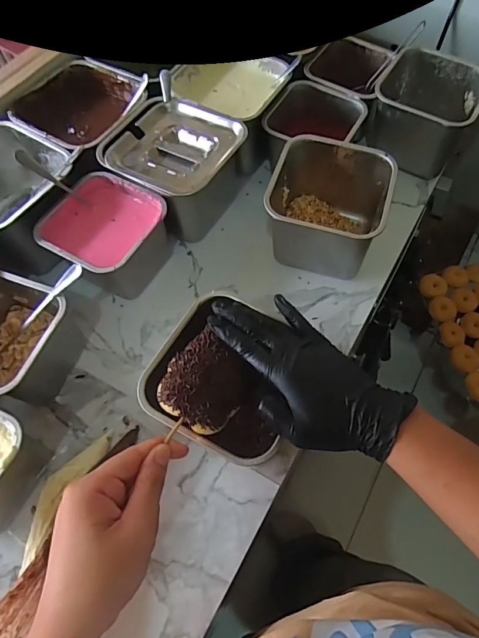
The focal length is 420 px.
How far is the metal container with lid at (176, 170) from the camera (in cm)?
55.1
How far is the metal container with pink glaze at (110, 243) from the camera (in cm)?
51.0
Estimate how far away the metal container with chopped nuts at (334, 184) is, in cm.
53.2
